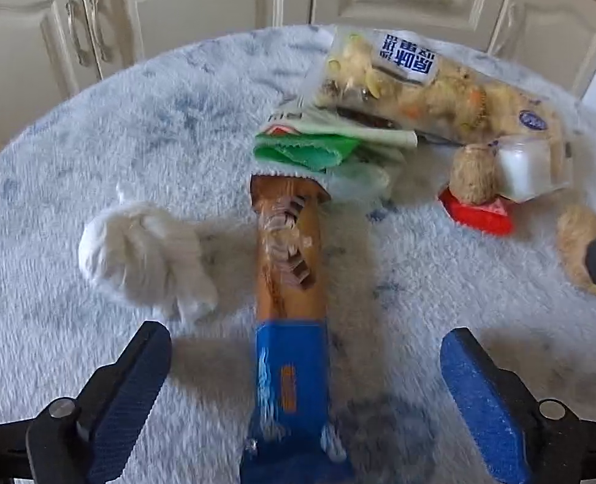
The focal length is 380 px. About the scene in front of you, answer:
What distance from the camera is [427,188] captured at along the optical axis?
179 mm

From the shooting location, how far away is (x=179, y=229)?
133 millimetres

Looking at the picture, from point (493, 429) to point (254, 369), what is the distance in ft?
0.260

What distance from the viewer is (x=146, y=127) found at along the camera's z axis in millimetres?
198

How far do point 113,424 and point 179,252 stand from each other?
0.227 ft

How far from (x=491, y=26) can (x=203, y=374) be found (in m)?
0.832

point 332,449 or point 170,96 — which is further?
point 170,96

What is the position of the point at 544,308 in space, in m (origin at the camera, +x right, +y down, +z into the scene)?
(0.107, 0.030, 0.142)

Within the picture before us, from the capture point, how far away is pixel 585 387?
11.9cm

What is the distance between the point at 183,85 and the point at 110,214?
0.444 ft

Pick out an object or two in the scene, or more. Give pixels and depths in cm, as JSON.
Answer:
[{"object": "biscuit wrapper", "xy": [291, 325], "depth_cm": 12.1}]

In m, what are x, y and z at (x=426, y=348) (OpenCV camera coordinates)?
(0.047, 0.039, 0.132)

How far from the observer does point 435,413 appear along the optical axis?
0.117 metres

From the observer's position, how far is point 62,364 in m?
0.119

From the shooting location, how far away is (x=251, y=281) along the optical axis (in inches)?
5.74

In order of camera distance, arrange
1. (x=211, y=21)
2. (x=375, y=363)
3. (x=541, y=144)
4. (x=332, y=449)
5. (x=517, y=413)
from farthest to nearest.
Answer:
(x=211, y=21) → (x=541, y=144) → (x=375, y=363) → (x=332, y=449) → (x=517, y=413)

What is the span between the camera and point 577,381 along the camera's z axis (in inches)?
4.76
